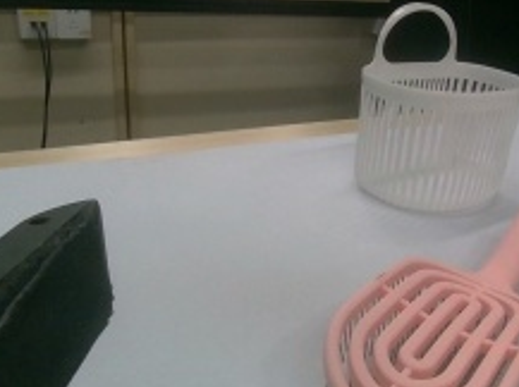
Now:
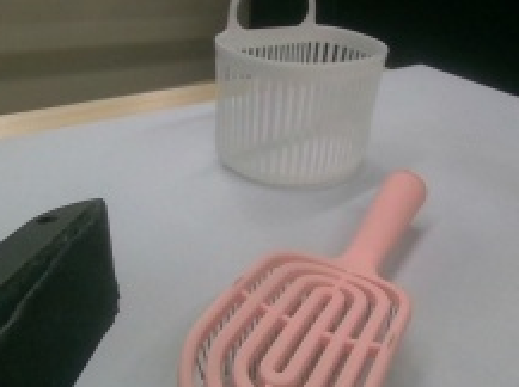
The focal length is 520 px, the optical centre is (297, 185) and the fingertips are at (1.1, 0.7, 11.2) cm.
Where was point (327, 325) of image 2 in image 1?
[464, 326]
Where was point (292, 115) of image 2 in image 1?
[431, 143]
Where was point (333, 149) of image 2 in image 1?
[469, 178]
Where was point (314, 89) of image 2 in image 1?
[454, 118]
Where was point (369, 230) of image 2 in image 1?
[505, 251]
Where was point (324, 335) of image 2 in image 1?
[461, 334]
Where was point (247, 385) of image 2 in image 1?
[388, 366]
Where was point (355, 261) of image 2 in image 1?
[491, 278]
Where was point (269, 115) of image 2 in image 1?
[408, 142]
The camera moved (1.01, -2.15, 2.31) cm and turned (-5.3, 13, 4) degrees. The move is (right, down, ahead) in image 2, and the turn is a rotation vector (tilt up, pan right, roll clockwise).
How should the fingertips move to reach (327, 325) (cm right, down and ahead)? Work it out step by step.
Same point in image 1: (464, 326)
Lens distortion: small
Without the rotation = (464, 326) rotated by (5.3, -13, -4) degrees = (346, 263)
Disparity in y = 263 - 325 = -62 px
Pixels from centre = 263 - 185 = 78 px
Depth = (focal length × move down - pixels from centre × move ahead) / disparity = (520 × (-2.15) - 78 × 2.31) / (-62) = (-1118 - 180.18) / (-62) = -1298.18 / (-62) = 20.9 cm
Right of the camera = (x - centre x) × depth / focal length = (327 - 297) × 20.9 / 520 = 1.2 cm
Down from the camera = (y - centre y) × depth / focal length = (325 - 185) × 20.9 / 520 = 5.6 cm
From the fingertips = (right, down, depth) - fingertips = (1.2, 5.6, 20.9) - (1.1, 0.7, 11.2) = (0.1, 4.9, 9.7) cm
Would the fingertips close on that exact spot? no
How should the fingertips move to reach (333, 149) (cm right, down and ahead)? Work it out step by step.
Same point in image 1: (469, 178)
Lens distortion: small
Without the rotation = (469, 178) rotated by (5.3, -13, -4) degrees = (343, 123)
Disparity in y = 123 - 149 = -26 px
Pixels from centre = 123 - 185 = -62 px
Depth = (focal length × move down - pixels from centre × move ahead) / disparity = (520 × (-2.15) - (-62) × 2.31) / (-26) = (-1118 - (-143.22)) / (-26) = -974.78 / (-26) = 37.5 cm
Right of the camera = (x - centre x) × depth / focal length = (333 - 297) × 37.5 / 520 = 2.6 cm
Down from the camera = (y - centre y) × depth / focal length = (149 - 185) × 37.5 / 520 = -2.6 cm
From the fingertips = (right, down, depth) - fingertips = (2.6, -2.6, 37.5) - (1.1, 0.7, 11.2) = (1.5, -3.3, 26.3) cm
Would the fingertips close on that exact spot? no
